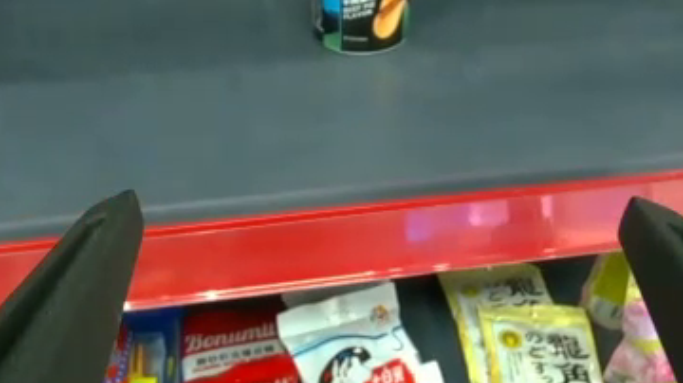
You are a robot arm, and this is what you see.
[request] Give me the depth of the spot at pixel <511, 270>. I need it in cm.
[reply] 81.2 cm
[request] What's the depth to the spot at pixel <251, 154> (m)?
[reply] 0.342 m
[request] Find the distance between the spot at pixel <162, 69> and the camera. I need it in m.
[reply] 0.421 m
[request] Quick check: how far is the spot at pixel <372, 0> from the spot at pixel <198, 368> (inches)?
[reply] 18.5 in
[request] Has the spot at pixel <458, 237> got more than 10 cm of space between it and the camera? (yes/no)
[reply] yes
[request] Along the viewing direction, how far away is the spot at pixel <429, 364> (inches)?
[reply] 27.1 in
